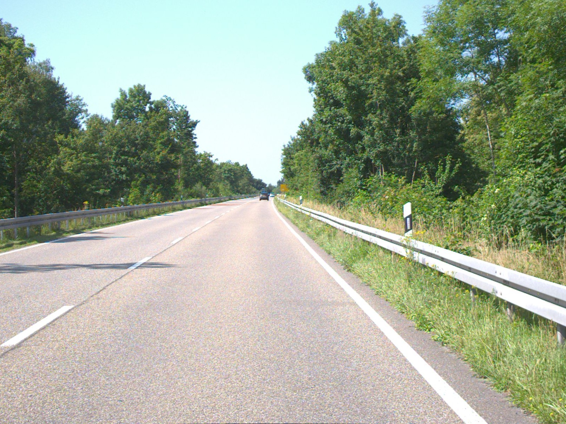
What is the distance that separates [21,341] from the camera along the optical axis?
12217 mm

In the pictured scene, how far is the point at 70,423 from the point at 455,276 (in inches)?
251

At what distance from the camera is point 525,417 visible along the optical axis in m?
8.34

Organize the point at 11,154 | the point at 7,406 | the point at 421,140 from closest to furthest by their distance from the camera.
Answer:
the point at 7,406 → the point at 11,154 → the point at 421,140

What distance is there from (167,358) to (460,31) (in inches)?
1011

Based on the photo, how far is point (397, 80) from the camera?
2169 inches

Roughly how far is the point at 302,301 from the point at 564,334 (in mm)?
7336

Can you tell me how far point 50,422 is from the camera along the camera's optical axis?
8057 millimetres

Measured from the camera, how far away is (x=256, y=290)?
61.4 ft

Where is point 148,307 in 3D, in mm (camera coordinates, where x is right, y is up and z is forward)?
(-1775, -1252, 16000)

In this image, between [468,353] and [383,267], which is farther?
[383,267]

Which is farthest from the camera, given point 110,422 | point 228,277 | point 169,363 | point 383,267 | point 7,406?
point 228,277

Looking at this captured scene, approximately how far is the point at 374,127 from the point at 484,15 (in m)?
25.0

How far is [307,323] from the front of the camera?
14.1m

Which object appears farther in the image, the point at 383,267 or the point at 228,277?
the point at 228,277

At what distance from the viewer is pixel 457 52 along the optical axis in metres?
35.2

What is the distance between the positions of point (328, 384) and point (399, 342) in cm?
270

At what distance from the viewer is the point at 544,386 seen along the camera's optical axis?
830 cm

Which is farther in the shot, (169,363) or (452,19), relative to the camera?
(452,19)

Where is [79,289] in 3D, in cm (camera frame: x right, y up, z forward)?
(-315, -120, 1875)

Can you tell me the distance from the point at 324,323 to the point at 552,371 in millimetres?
5675

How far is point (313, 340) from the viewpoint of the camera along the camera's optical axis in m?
12.5

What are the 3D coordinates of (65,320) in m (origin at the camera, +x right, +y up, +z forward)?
(-2.57, -1.28, 14.26)
